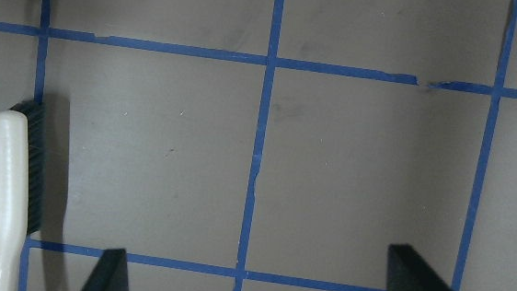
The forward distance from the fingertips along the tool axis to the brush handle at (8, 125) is 10.0 inches.
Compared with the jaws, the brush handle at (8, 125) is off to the left.
